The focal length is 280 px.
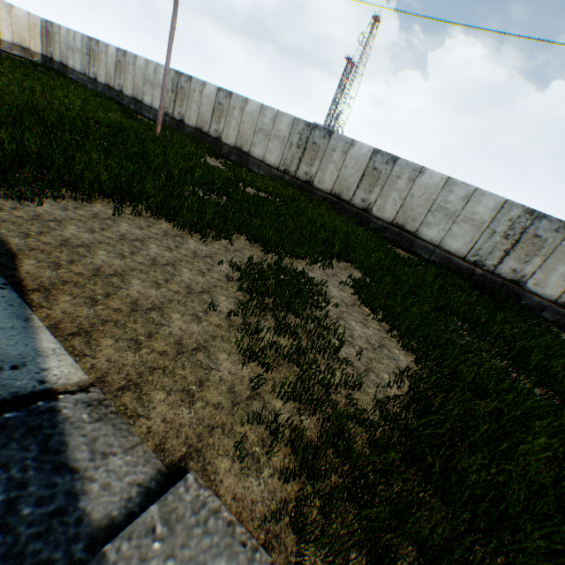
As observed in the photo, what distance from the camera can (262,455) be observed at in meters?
2.95

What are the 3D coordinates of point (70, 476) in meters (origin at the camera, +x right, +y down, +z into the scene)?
(-1.58, 1.45, 2.11)

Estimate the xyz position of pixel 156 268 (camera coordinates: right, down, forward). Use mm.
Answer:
(-2291, -249, 5145)

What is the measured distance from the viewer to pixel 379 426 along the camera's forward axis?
3412mm

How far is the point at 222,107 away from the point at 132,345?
18.8 m

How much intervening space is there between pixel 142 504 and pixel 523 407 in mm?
5804

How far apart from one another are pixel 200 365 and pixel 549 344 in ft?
32.1

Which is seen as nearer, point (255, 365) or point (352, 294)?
point (255, 365)

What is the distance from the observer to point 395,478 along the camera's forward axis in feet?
9.65

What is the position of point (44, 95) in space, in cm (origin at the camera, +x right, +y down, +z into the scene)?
(-1127, -885, 1338)

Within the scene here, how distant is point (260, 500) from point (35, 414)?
6.85 ft

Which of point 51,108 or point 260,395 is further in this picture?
point 51,108

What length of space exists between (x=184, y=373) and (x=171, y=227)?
4.47 metres

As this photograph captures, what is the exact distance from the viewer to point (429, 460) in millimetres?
3158

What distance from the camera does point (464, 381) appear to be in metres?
4.82

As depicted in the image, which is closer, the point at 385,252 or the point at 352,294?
the point at 352,294

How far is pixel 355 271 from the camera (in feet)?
29.4

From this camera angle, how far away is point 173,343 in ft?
12.4

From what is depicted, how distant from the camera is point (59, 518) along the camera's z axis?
1864mm

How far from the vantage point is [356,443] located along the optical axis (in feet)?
11.4

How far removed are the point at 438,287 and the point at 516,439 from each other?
6.98m

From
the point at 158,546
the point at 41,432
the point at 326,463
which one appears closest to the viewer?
the point at 158,546

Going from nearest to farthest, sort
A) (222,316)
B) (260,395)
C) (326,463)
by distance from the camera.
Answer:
(326,463) < (260,395) < (222,316)
